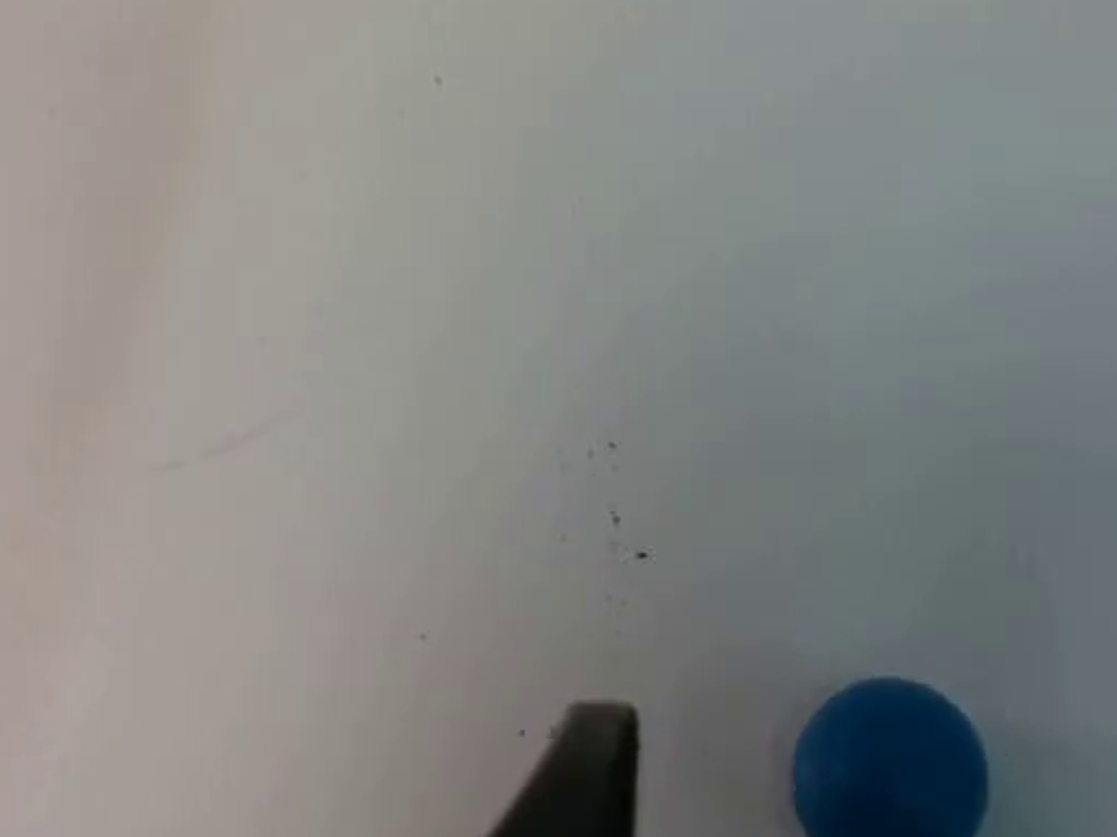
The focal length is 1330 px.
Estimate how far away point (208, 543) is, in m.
0.340
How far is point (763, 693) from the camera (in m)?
0.328
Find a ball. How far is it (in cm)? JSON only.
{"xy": [890, 779], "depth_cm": 28.5}
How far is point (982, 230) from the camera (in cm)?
37.7
